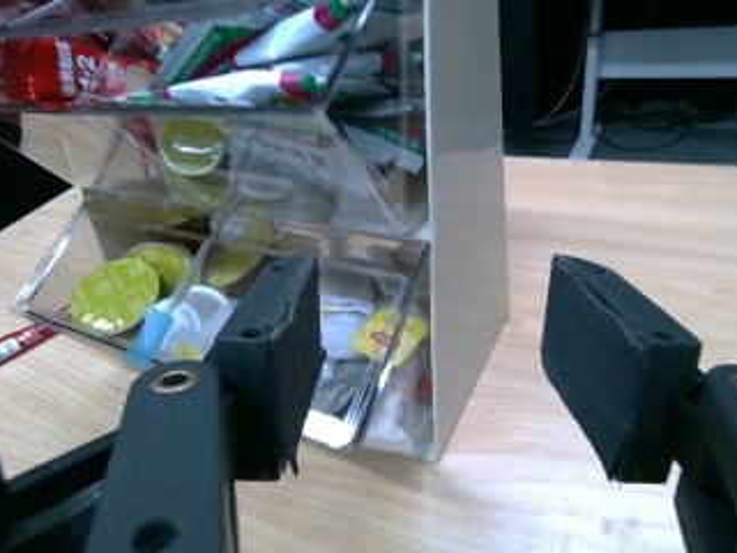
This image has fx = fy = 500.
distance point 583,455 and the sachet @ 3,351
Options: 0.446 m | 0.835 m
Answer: 0.446 m
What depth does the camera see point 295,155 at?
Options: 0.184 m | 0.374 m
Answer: 0.184 m
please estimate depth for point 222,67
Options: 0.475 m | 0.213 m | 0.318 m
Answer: 0.213 m
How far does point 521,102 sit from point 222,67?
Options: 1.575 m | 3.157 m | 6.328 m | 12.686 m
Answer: 1.575 m
